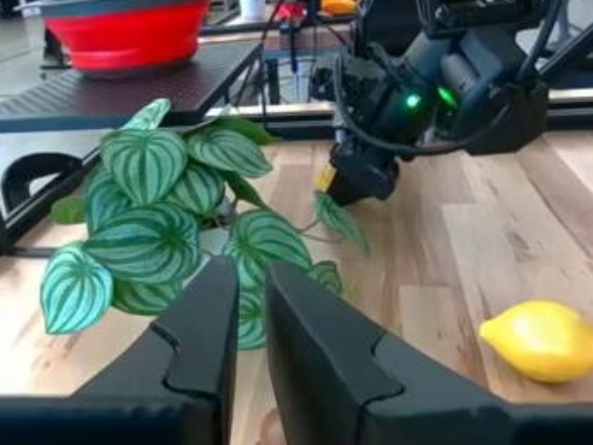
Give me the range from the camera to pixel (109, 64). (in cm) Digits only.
58.1
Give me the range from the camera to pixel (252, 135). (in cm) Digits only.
41.9
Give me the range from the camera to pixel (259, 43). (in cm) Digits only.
70.6
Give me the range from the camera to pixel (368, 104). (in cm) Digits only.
48.8
